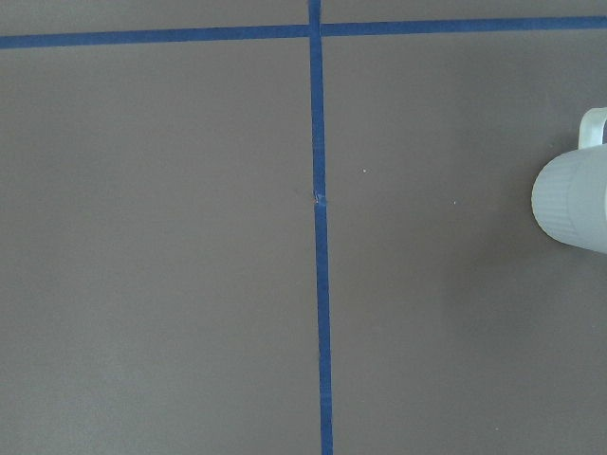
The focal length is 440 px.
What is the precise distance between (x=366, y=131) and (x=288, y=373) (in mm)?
210

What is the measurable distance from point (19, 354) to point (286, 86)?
31.6 centimetres

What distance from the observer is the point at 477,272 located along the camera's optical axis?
14.35 inches

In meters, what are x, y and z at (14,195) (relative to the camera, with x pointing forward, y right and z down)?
(0.360, -0.237, -0.028)

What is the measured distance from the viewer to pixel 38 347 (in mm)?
369

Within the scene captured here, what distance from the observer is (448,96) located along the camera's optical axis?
35.4 cm

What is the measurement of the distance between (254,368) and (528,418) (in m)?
0.236

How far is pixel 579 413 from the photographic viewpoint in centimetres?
37.3

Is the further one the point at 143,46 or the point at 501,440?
the point at 501,440

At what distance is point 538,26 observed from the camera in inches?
13.77

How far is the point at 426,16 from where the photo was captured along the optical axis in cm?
34.9

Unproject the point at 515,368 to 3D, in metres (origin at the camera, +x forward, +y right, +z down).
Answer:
(0.370, 0.178, 0.116)

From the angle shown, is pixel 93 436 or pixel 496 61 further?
pixel 93 436

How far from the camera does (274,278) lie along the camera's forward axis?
36.5 centimetres

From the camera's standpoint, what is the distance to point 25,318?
368mm

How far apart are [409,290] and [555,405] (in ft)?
0.524

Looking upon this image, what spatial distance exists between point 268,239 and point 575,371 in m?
0.280

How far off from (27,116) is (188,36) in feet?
0.476

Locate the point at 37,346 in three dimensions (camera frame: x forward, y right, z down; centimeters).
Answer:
(36.9, -22.4, 9.8)

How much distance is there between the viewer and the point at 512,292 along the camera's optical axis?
0.366 meters
